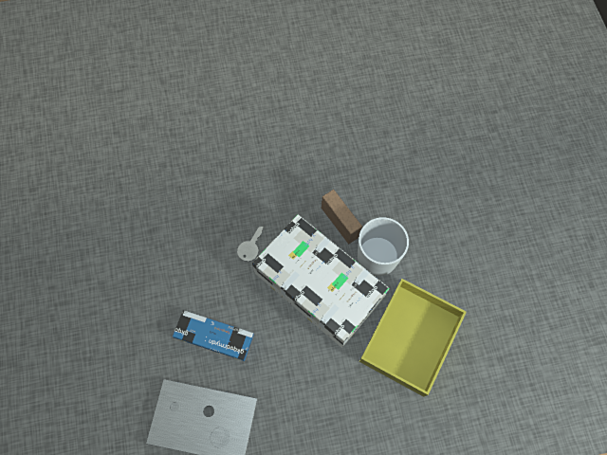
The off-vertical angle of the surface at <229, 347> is 90 deg.
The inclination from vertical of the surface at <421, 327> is 90 deg.
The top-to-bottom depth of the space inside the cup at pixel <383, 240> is 2.3 inches.
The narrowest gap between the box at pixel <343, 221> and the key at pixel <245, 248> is 3.2 inches.
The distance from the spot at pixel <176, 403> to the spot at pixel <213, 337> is 3.4 inches.
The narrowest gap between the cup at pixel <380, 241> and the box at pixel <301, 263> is 0.3 inches.
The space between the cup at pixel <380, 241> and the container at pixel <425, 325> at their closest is 0.7 inches.
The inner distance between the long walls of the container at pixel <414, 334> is 3.2 inches.
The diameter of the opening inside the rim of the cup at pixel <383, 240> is 2.2 inches.
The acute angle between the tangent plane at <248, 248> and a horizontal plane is 0 deg.
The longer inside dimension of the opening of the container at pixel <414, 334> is 4.1 inches.
